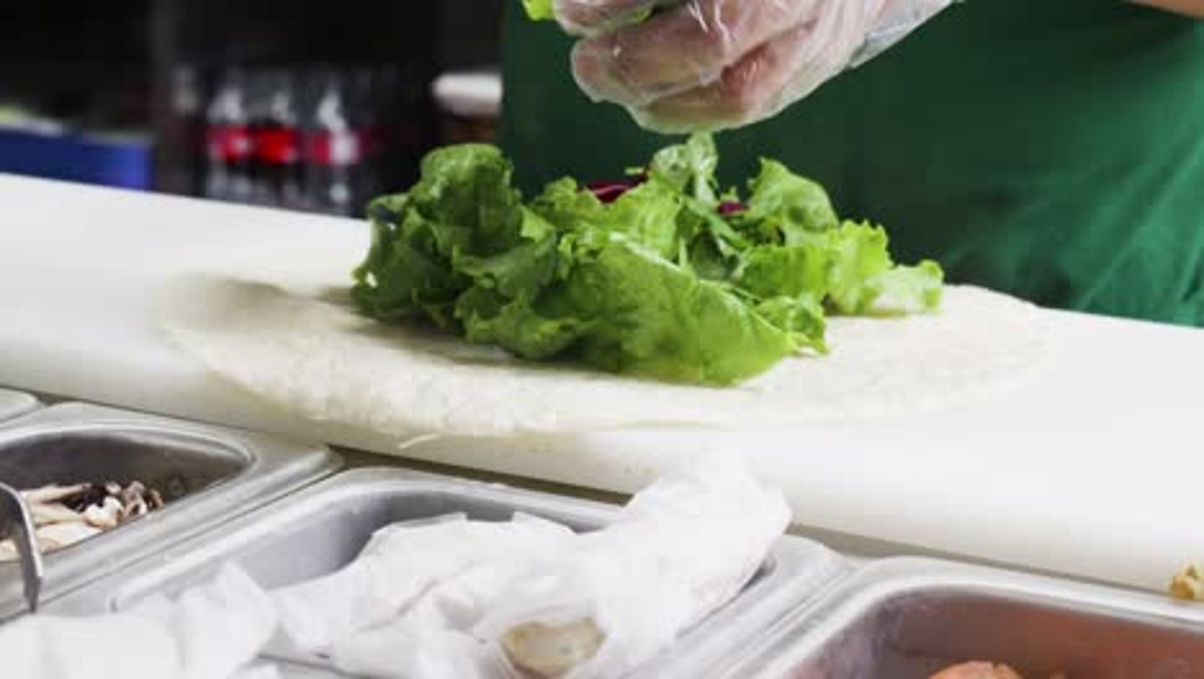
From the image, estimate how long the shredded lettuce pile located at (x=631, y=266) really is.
The estimated length of the shredded lettuce pile located at (x=631, y=266) is 0.198 metres.
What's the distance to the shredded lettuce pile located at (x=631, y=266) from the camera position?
By my estimate, the shredded lettuce pile located at (x=631, y=266) is 1.052 metres from the camera.
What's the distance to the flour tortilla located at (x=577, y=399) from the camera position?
The z-distance from the camera to the flour tortilla located at (x=577, y=399) is 1.023 metres.
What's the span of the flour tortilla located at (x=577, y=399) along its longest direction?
The longest side of the flour tortilla located at (x=577, y=399) is approximately 0.289 metres.
